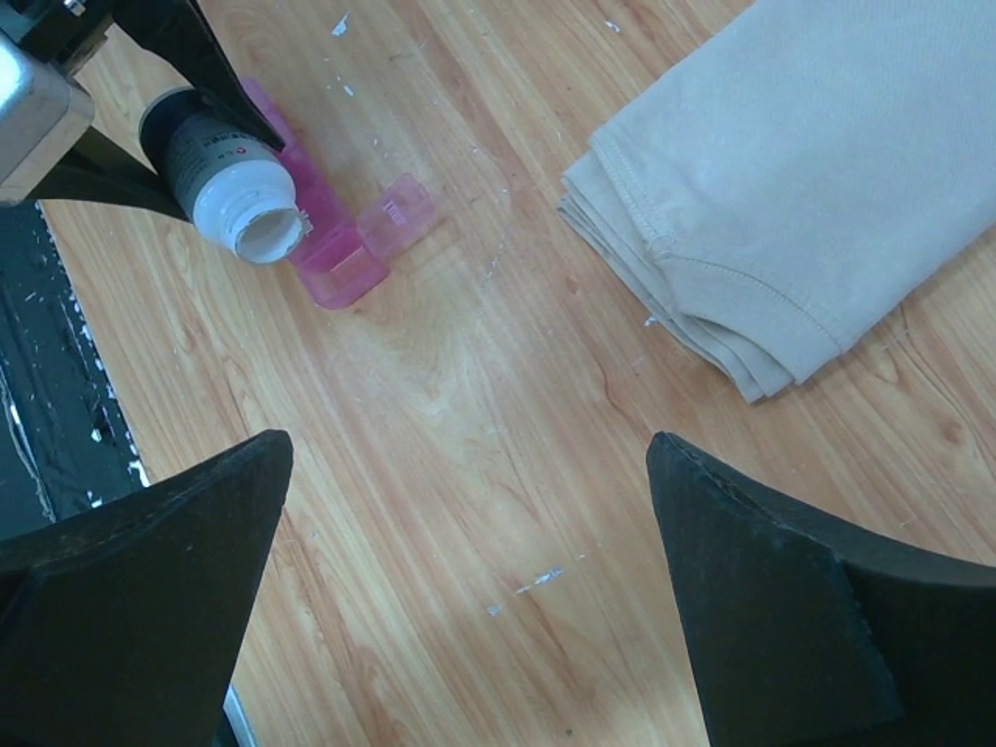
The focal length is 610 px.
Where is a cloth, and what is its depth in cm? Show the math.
Position in the image: (803, 167)
Opposite edges: (716, 37), (926, 278)
Apparent size = sqrt((926 - 716)**2 + (278 - 37)**2) = 320 px
Actual size ~ 14.4 cm
Depth = focal length * actual size / apparent size = 610 * 14.4 / 320 = 27.4 cm
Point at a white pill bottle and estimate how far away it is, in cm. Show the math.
Position in the image: (229, 182)
Opposite edges: (150, 106), (292, 248)
Apparent size = sqrt((292 - 150)**2 + (248 - 106)**2) = 201 px
Actual size ~ 9.2 cm
Depth = focal length * actual size / apparent size = 610 * 9.2 / 201 = 27.9 cm
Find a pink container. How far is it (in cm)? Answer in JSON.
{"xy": [344, 252], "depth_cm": 33.0}
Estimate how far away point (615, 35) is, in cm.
32.1
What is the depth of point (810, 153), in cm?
26.6
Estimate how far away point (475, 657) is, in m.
0.29
